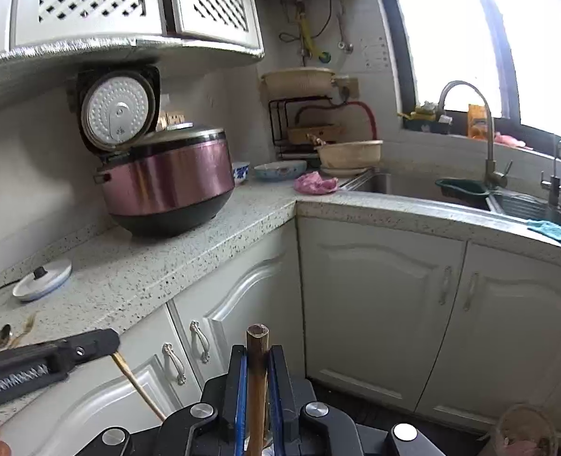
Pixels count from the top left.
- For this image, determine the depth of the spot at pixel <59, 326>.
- 0.305 m
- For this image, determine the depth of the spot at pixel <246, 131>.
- 1.151 m
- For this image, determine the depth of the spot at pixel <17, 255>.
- 0.512 m
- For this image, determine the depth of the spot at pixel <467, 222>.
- 0.525 m
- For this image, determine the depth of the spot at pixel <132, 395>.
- 0.377 m
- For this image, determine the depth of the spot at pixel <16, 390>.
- 0.061 m
